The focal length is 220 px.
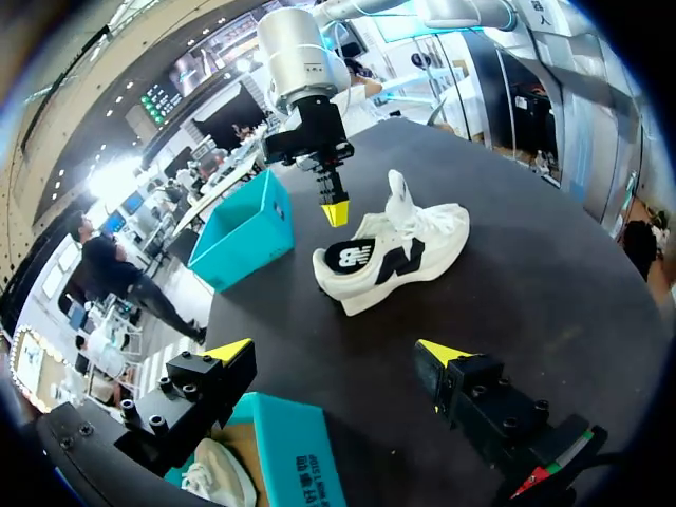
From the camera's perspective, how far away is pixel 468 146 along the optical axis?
21.22 inches

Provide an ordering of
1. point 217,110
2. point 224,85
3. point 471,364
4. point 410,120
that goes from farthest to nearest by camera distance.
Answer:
point 217,110 → point 224,85 → point 410,120 → point 471,364

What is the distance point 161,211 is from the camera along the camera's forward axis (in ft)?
15.47

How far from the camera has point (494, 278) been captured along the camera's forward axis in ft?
0.96

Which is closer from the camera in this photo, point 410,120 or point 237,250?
point 237,250

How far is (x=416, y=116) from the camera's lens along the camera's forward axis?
2.89 m

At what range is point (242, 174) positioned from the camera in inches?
77.93

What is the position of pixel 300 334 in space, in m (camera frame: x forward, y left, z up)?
(0.405, 0.067, -0.144)

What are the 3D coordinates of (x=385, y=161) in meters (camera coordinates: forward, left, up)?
(0.683, -0.163, 0.325)

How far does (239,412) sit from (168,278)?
15.563 ft

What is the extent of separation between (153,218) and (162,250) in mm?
1088

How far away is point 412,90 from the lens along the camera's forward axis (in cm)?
337.6

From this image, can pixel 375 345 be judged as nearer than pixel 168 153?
Yes

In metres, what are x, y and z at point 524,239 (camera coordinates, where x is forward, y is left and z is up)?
(0.296, -0.340, 0.035)

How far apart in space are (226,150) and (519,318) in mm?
6963

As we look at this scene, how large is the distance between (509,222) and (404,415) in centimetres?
38.4

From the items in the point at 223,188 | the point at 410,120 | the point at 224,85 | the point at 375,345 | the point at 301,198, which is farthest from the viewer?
the point at 224,85

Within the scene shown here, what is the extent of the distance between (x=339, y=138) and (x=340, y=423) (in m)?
0.40

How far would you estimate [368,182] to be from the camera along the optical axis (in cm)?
64.1

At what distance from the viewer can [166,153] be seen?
15.344 ft

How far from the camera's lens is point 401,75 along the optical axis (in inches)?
126.55

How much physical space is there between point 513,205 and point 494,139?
1.93 metres

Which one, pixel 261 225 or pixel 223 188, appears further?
pixel 223 188
